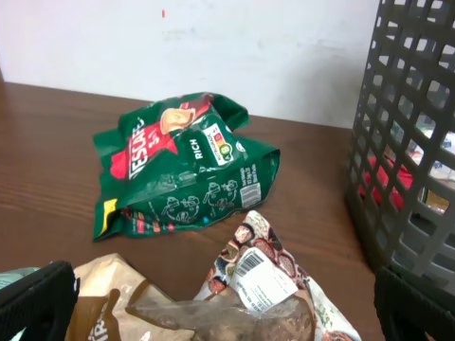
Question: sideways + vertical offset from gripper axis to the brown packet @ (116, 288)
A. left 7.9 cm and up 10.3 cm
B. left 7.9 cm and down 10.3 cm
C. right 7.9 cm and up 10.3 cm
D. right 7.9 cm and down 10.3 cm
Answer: B

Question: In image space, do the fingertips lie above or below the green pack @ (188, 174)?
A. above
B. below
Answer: B

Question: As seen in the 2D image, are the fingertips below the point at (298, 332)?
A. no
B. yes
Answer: A

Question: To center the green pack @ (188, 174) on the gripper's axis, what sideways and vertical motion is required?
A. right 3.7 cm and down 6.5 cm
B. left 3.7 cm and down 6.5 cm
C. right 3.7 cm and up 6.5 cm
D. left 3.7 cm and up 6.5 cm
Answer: B

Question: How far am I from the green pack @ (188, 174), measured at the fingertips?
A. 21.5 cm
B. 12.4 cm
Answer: A

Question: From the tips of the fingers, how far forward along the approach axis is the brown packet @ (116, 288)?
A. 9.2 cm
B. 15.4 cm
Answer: A

